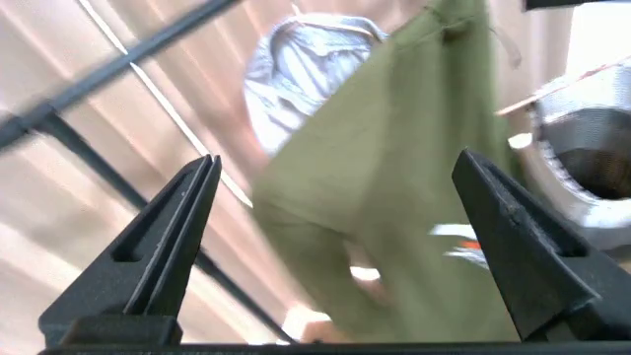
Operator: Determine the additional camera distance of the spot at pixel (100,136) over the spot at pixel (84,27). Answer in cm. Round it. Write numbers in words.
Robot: eight centimetres
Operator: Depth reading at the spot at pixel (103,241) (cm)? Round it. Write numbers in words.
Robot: seventy centimetres
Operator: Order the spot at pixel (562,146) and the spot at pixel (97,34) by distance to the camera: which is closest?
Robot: the spot at pixel (97,34)
